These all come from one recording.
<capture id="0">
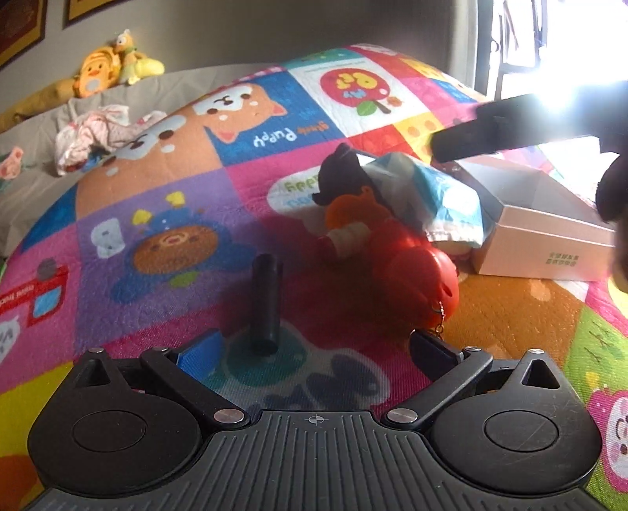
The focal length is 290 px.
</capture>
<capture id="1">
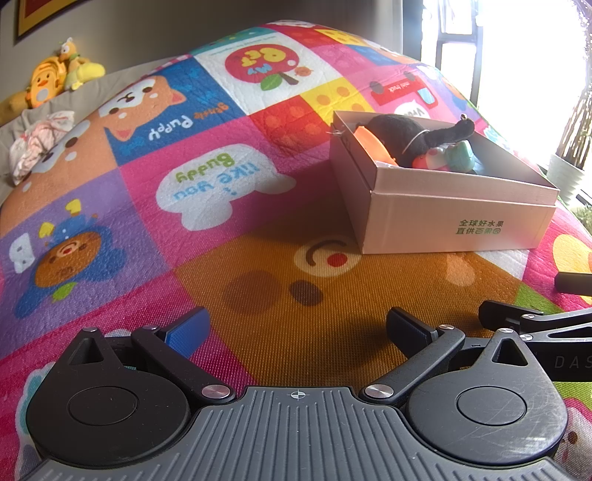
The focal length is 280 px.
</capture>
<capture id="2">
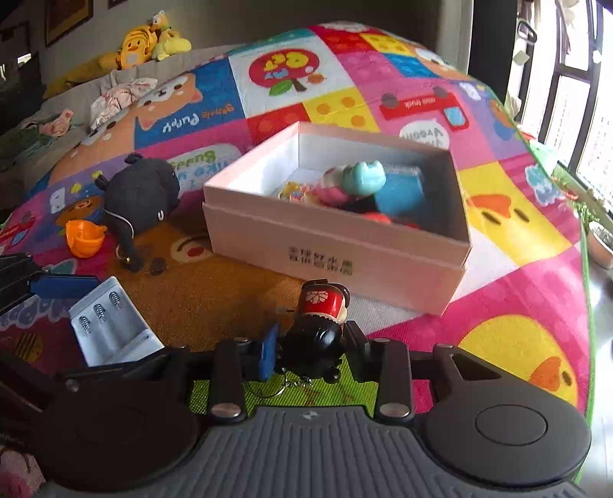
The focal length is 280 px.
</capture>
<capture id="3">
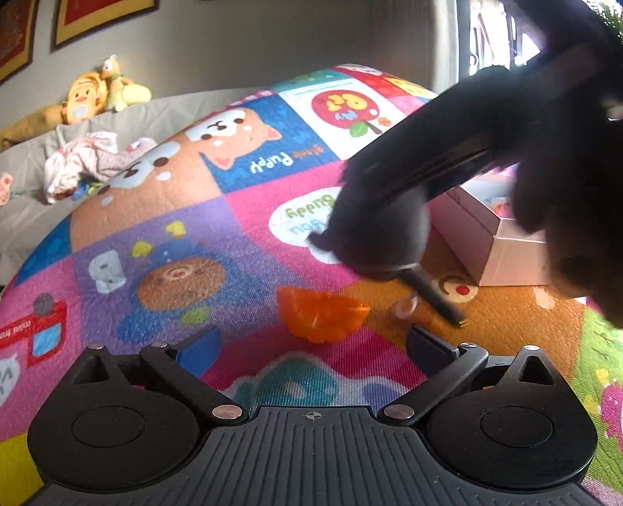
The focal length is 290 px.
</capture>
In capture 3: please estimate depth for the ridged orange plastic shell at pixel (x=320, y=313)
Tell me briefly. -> Maybe 17.5 centimeters.
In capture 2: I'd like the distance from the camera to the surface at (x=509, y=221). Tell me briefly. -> 31.8 centimeters or so.
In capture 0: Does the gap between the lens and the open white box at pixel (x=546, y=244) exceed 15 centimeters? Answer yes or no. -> Yes.
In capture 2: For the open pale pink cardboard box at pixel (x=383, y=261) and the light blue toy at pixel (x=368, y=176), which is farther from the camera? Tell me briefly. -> Farther: the light blue toy
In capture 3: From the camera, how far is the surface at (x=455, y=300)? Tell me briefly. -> Roughly 22.5 centimeters from the viewpoint.
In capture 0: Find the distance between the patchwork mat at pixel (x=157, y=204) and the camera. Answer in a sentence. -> It's about 29.0 centimeters away.
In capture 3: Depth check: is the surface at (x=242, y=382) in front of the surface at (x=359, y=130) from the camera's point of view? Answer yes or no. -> Yes.
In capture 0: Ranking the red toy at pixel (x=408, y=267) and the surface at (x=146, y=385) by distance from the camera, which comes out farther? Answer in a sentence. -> The red toy at pixel (x=408, y=267) is more distant.
